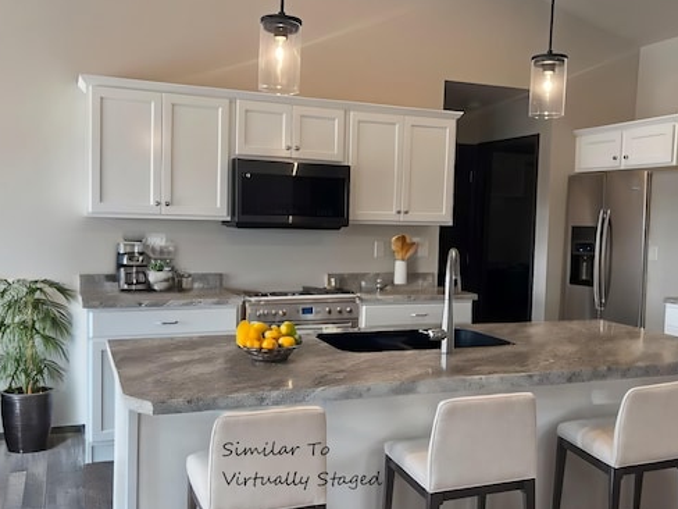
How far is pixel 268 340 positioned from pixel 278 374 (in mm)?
146

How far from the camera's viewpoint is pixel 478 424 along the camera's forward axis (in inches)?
81.1

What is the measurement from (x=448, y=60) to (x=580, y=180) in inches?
56.8

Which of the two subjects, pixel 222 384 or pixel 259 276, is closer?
pixel 222 384

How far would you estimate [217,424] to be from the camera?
1834 millimetres

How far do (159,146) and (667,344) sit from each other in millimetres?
2903

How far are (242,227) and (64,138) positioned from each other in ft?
3.95

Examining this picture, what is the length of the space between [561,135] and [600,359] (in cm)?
348

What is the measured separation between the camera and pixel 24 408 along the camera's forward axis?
12.5 ft

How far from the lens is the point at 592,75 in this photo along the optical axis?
558 cm

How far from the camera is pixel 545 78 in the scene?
296cm

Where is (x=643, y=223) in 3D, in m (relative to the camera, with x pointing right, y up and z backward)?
(2.21, 0.23, -4.88)

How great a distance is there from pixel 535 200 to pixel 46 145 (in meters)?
3.86

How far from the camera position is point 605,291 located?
16.6 ft

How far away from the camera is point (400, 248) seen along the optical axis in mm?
4920

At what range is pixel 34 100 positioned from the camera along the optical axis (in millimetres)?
4077

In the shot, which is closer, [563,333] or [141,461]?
[141,461]

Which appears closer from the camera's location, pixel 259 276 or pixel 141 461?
pixel 141 461

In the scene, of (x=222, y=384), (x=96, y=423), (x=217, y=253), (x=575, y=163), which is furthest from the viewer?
(x=575, y=163)

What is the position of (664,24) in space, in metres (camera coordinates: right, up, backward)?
(2.53, 1.79, -5.24)

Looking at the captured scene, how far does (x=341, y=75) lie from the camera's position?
4.81 metres

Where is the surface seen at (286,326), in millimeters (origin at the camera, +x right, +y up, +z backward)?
(-180, -248, -2345)

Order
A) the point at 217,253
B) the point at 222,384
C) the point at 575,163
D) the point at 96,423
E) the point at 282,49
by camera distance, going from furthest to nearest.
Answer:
the point at 575,163 > the point at 217,253 > the point at 96,423 > the point at 282,49 > the point at 222,384
